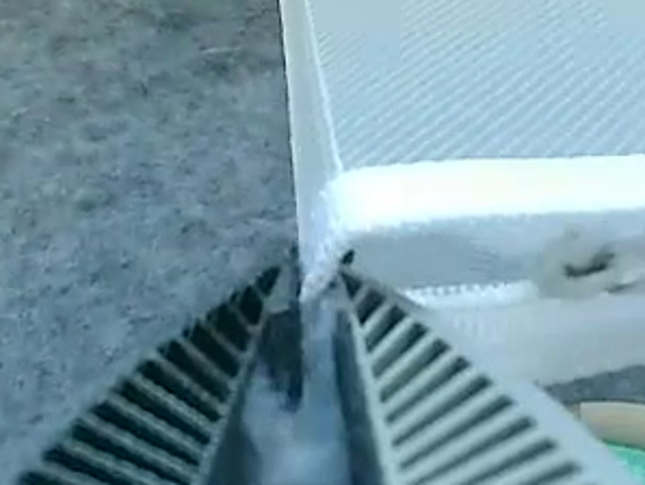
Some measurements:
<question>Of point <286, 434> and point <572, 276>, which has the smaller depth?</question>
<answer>point <286, 434></answer>
